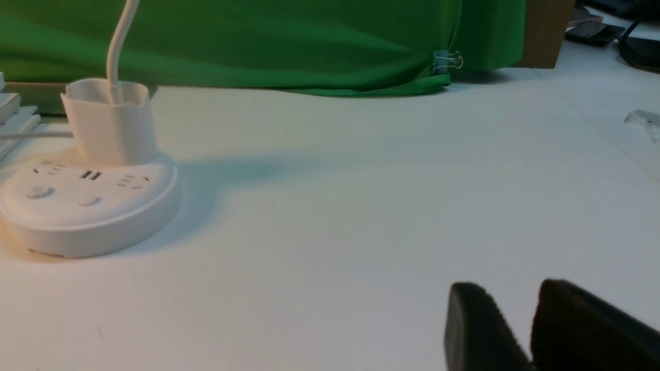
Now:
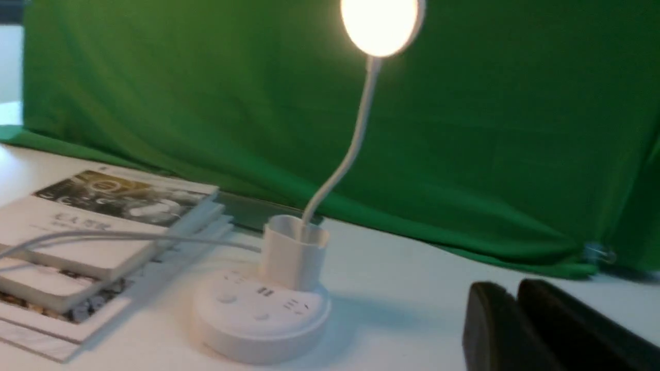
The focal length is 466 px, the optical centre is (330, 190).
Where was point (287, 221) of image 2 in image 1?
[91, 85]
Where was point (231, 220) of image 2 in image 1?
[35, 111]
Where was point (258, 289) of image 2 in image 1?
[81, 174]
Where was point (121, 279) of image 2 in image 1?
out of view
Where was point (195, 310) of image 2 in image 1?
[2, 217]
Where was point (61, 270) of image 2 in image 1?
out of view
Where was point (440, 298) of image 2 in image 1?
[301, 139]
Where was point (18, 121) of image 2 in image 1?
out of view
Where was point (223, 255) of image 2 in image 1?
[34, 152]
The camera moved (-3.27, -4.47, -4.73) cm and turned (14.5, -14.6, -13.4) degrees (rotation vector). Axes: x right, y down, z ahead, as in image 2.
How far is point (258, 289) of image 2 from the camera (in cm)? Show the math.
Match in image 1: (81, 174)
Lens distortion: small
With the camera's turn undone = (81, 174) rotated by (-14.5, 14.6, 13.4) degrees = (212, 249)
Shift in x = 212 − 258 = -46 px
Pixels from centre = 212 − 330 = -118 px
Depth = (focal length × move right − pixels from centre × move ahead) / shift = (466 × (-3.27) − (-118) × (-4.73)) / (-46) = (-1523.82 − 558.14) / (-46) = -2081.96 / (-46) = 45.3 cm
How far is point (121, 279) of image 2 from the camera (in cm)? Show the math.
Match in image 1: out of view, so can't triangulate
Estimated depth ≈ 47.8 cm
